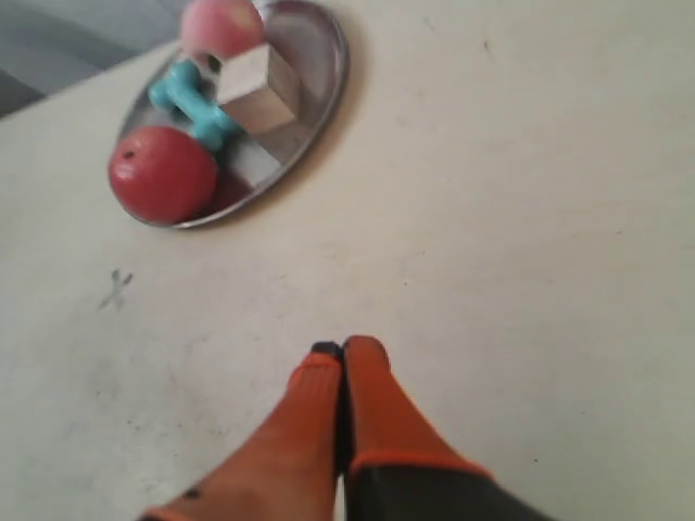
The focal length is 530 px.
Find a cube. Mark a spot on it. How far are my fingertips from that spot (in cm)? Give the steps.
Where the fingertips would meet: pixel (343, 380), depth ≈ 12.0 cm
Cube: pixel (256, 81), depth ≈ 43.3 cm
Ahead = object depth - fingertip depth = 43.3 - 12.0 = 31.3 cm
Right of the fingertips ≈ -7.1 cm
Down from the fingertips ≈ -15.8 cm
Total distance = sqrt(ahead^2 + right^2 + down^2) = sqrt(31.3^2 + (-7.1)^2 + (-15.8)^2) = 35.8 cm
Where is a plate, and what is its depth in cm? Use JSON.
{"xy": [302, 29], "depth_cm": 51.2}
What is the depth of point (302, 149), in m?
0.423
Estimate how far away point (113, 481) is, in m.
0.379
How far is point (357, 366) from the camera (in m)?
0.100
